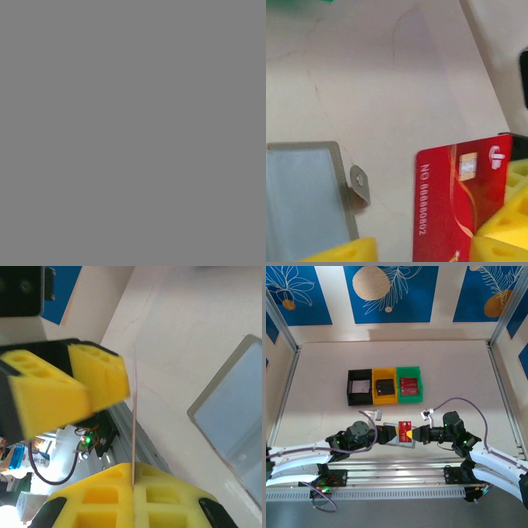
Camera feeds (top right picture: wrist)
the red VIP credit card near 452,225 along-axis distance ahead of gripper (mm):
23
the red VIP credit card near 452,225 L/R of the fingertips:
right
